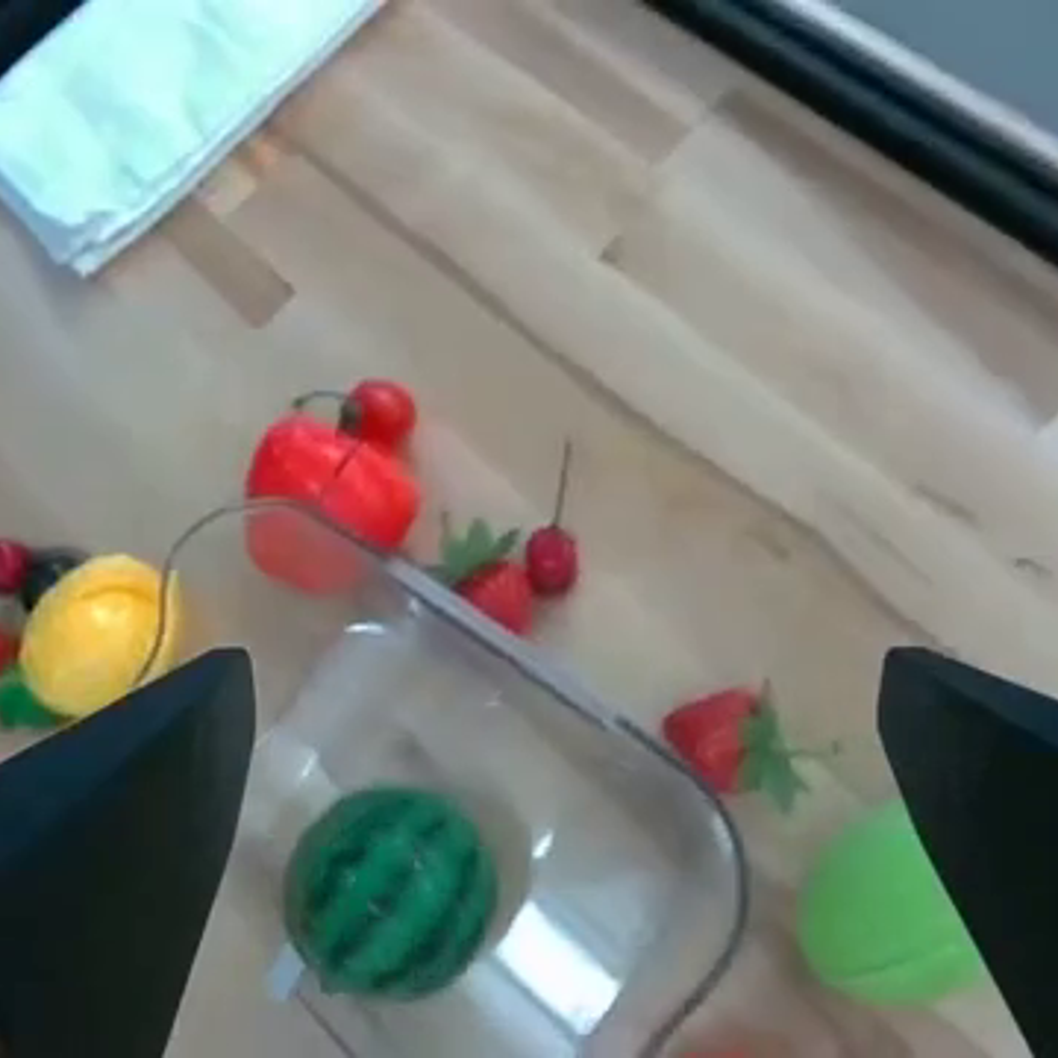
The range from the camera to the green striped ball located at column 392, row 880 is 26.5 cm.
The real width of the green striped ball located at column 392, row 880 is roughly 6.1 cm.
